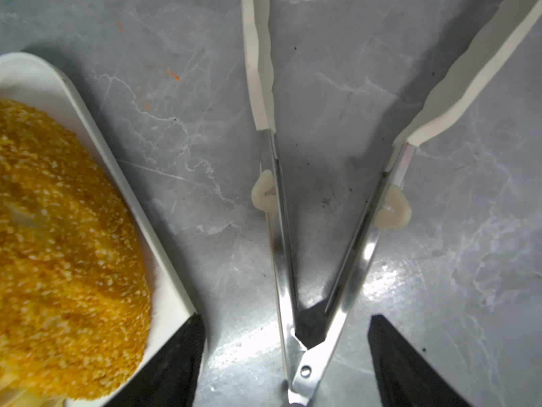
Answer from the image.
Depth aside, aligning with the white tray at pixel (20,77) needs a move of 16 centimetres left and 9 centimetres up.
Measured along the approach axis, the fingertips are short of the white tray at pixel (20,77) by 10 centimetres.
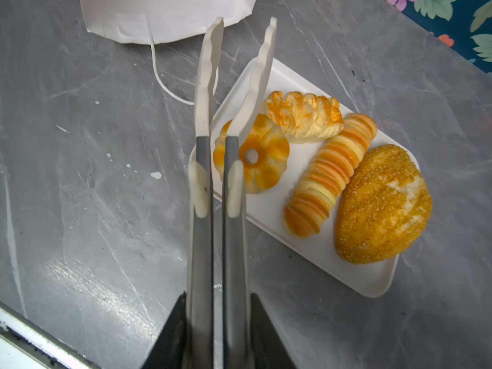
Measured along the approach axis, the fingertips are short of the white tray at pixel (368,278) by 14 centimetres.
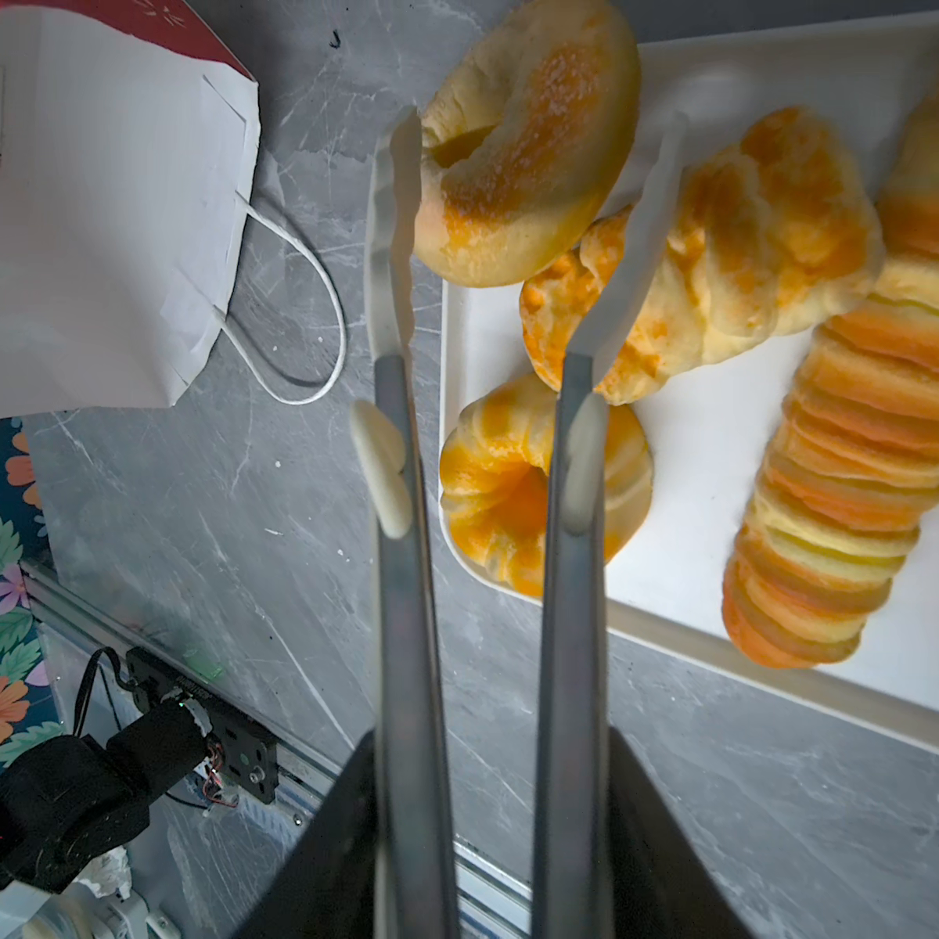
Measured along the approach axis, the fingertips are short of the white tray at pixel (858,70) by 14 centimetres.
